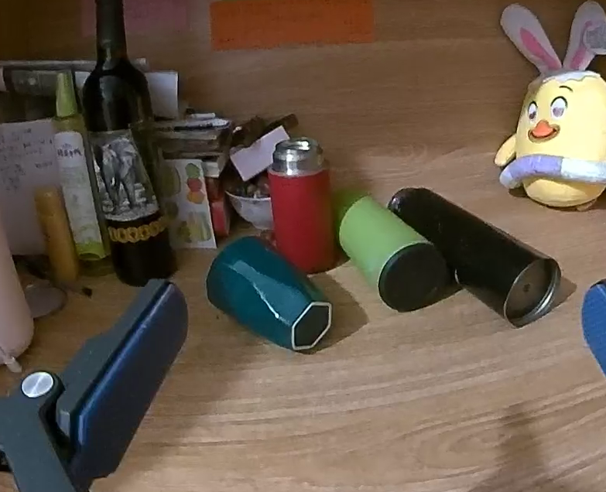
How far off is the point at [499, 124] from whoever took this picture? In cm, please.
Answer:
63 cm
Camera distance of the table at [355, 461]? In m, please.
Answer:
0.28 m
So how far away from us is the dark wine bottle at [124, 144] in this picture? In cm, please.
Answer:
41 cm
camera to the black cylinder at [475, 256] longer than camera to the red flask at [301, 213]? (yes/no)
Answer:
No
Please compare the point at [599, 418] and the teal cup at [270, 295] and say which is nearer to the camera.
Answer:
The point at [599, 418]
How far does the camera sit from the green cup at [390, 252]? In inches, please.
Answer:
15 in
